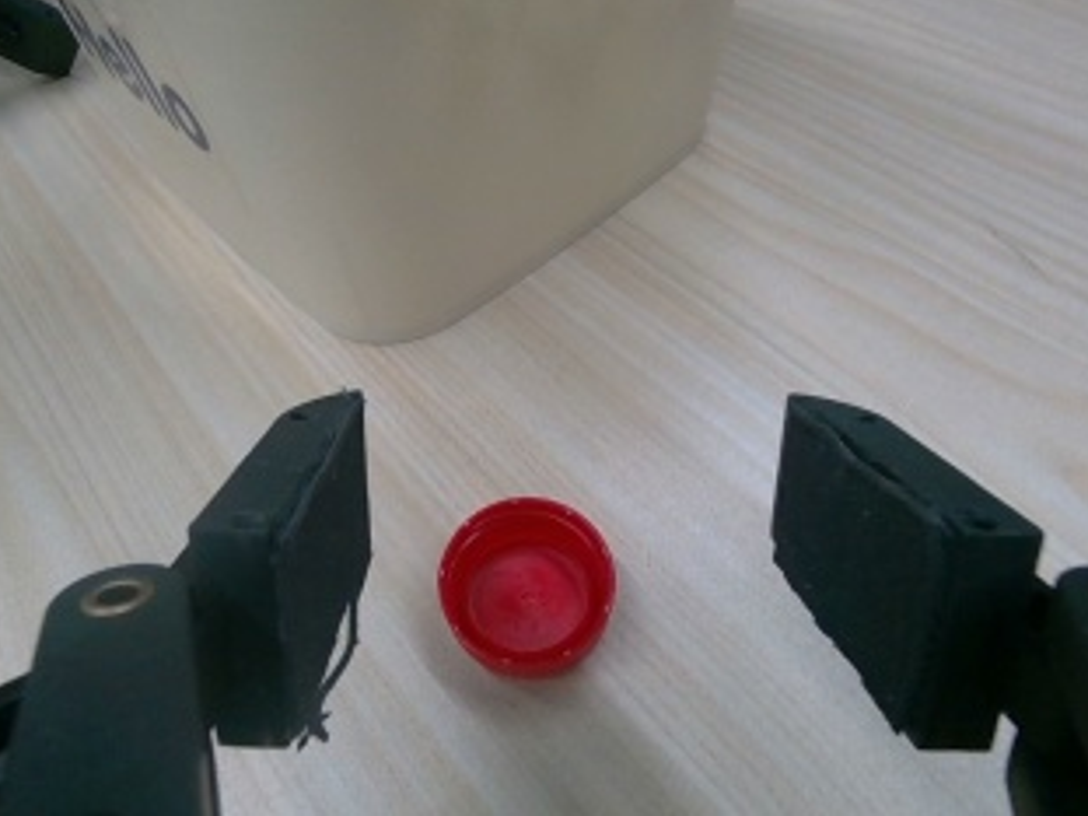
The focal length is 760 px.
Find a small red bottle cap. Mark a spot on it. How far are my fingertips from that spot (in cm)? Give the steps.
Where the fingertips would meet: pixel (566, 439), depth ≈ 11.2 cm
Small red bottle cap: pixel (526, 562), depth ≈ 15.2 cm
Forward = object depth - fingertip depth = 15.2 - 11.2 = 4.0 cm
Right of the fingertips ≈ -0.5 cm
Down from the fingertips ≈ 2.7 cm
Total distance = √(forward² + right² + down²) = √(4.0² + (-0.5)² + 2.7²) = 4.9 cm
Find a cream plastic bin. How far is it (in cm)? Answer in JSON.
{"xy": [400, 124], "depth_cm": 14.2}
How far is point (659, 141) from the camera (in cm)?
20.8
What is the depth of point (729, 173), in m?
0.223
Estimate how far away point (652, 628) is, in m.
0.146
